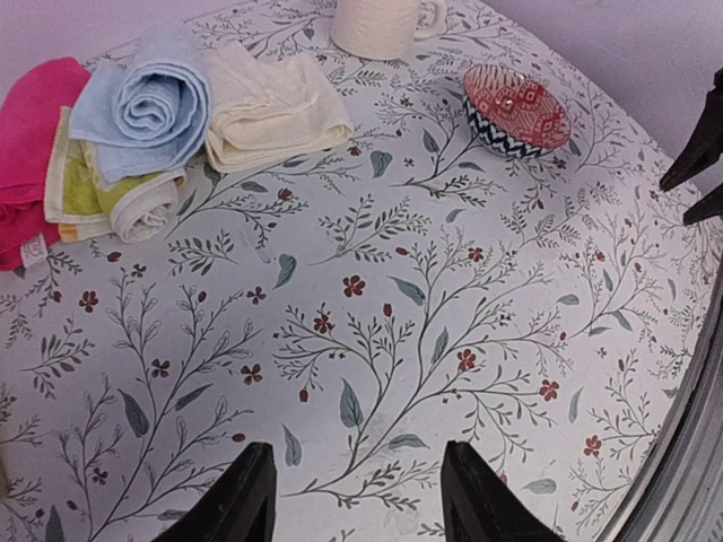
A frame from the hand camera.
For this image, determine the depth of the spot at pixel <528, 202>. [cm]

Roughly 33.8 cm

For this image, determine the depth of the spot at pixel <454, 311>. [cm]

Roughly 27.5 cm

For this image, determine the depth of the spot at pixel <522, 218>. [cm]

Roughly 32.7 cm

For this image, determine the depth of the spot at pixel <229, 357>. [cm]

Roughly 23.6 cm

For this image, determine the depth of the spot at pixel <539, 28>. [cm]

Roughly 56.5 cm

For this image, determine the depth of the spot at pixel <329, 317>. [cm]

Roughly 25.9 cm

